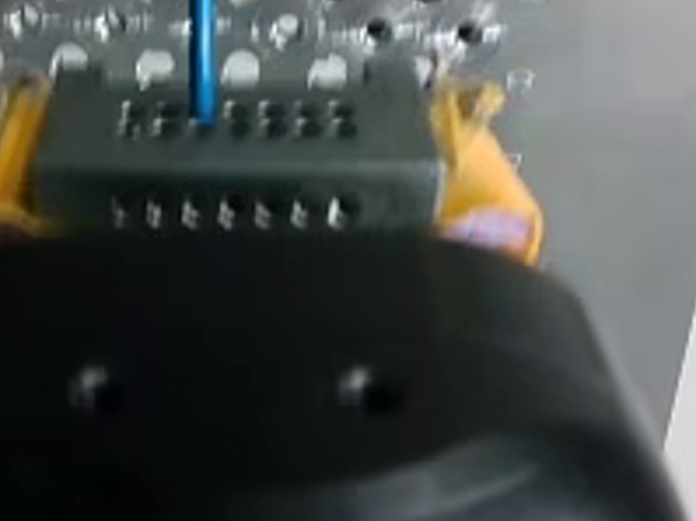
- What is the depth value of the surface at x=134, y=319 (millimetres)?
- The depth is 74 mm.
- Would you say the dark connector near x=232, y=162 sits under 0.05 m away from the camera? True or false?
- false
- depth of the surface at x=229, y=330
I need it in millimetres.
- It's roughly 74 mm from the lens.
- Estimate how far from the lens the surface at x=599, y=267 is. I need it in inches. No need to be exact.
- Around 10 in.
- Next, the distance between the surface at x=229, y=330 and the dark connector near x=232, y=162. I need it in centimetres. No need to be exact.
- Close to 4 cm.
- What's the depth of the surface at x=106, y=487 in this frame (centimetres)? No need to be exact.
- 6 cm or so.
